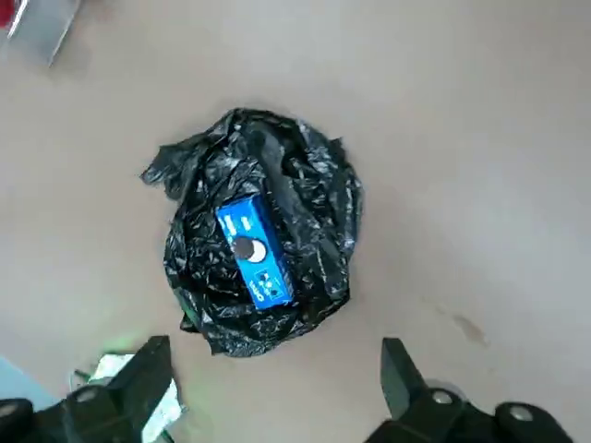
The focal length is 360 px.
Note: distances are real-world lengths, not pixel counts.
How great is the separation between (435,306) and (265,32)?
0.503 metres

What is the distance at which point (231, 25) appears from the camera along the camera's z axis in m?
0.513

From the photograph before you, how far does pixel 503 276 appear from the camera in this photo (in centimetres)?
56.7

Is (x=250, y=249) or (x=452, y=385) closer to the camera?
(x=250, y=249)

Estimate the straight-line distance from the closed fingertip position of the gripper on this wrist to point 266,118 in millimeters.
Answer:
392

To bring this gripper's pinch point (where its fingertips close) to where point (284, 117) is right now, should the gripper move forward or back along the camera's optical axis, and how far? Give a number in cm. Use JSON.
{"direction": "forward", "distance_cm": 33.0}

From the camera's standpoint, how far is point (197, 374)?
0.697 metres

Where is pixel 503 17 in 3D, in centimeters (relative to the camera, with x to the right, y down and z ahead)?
(27.3, -27.7, 47.0)

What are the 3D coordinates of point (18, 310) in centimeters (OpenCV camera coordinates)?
(-55.5, 16.8, 70.8)

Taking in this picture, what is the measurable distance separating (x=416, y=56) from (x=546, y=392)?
1.967 feet

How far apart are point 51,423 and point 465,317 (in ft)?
2.021

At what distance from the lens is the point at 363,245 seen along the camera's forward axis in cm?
58.1

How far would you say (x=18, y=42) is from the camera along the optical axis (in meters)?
0.553

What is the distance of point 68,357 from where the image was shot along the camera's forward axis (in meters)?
0.725

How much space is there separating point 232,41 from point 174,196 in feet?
0.831

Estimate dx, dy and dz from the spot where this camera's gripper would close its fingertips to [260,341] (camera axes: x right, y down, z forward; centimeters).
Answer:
(-5.1, 13.9, 43.2)

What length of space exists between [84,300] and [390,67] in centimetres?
67.4

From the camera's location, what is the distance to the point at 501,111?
50.1cm

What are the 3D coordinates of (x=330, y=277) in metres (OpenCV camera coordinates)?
(0.046, 0.071, 0.504)

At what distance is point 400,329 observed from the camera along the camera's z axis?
0.615 m

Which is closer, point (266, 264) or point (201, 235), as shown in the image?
point (266, 264)

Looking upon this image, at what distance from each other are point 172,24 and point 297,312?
483 mm

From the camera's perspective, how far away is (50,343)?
28.41 inches

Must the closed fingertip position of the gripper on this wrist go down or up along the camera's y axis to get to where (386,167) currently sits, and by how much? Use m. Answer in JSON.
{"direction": "up", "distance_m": 0.140}
